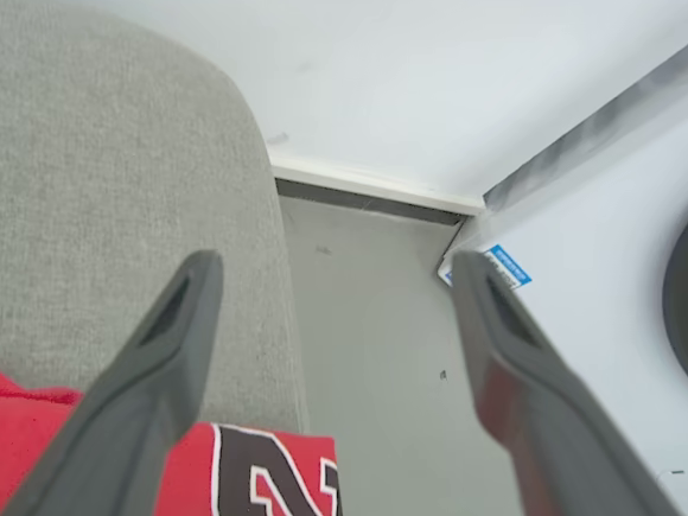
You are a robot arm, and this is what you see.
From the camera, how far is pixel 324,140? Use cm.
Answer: 66.1
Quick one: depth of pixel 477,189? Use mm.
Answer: 766
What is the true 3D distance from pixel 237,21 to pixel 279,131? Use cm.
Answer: 15.1
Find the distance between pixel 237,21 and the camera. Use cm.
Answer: 50.8
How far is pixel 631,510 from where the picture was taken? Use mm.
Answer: 63
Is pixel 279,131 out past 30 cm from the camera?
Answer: Yes
